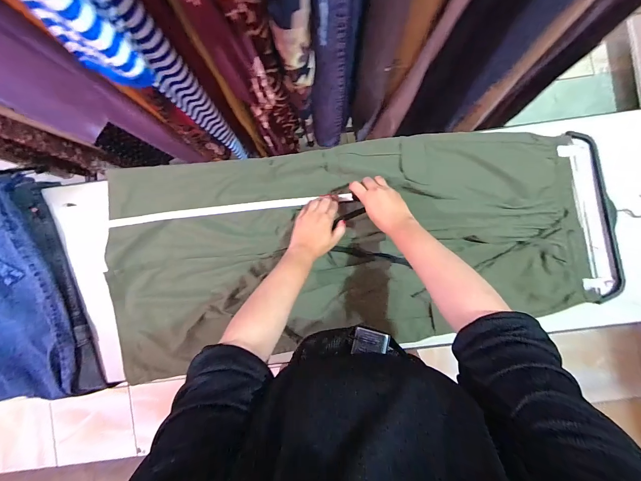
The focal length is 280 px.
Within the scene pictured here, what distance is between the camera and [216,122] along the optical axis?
66.8 cm

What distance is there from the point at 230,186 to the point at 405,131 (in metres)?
0.506

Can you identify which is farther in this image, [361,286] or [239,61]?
[361,286]

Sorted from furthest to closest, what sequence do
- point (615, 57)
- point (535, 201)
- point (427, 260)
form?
point (615, 57) > point (535, 201) > point (427, 260)

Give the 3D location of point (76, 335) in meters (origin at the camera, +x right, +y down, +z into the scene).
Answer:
(-0.527, 0.205, 0.608)

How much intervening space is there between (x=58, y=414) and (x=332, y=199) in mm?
1716

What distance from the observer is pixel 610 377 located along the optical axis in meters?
1.347

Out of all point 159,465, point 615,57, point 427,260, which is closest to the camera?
point 159,465

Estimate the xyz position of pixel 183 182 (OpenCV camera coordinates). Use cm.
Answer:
(-30.9, -13.1, 63.5)

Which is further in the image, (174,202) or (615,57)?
(615,57)

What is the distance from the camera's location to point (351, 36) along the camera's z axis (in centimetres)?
47.5

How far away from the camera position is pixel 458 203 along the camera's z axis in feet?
1.981

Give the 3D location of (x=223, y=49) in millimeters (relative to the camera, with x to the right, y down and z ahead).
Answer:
(-136, -268, 396)

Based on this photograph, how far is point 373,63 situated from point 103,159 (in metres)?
0.886

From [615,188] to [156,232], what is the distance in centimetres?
106.5

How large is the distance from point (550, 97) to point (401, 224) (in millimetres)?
1651

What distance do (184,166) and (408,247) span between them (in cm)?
50.9

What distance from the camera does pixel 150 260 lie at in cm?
62.2

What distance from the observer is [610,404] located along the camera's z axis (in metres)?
1.364

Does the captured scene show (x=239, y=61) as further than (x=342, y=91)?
No

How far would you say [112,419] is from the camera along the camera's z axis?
4.885 ft

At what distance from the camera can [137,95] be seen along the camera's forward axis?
0.569 m

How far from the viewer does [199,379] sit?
31.3cm
